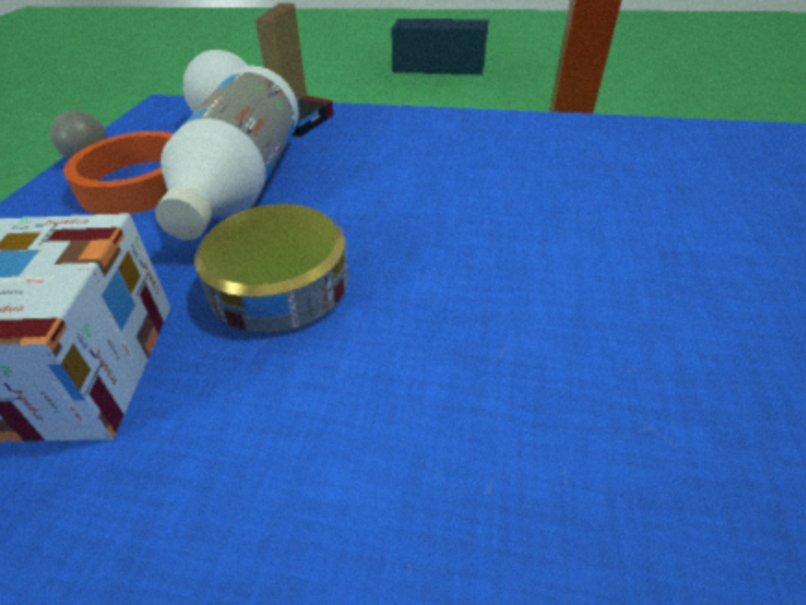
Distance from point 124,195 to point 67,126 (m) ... 0.104 m
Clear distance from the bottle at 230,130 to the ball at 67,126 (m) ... 0.098 m
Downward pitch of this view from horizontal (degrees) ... 43 deg
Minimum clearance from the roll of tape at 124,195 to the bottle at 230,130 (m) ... 0.009 m
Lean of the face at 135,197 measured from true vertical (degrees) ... 0 deg
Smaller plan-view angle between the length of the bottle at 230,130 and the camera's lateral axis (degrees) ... 86 deg
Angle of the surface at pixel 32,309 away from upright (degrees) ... 90 deg
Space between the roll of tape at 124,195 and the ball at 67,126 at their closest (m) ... 0.008 m
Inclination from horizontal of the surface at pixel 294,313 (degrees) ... 90 deg
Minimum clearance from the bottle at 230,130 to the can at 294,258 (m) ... 0.009 m
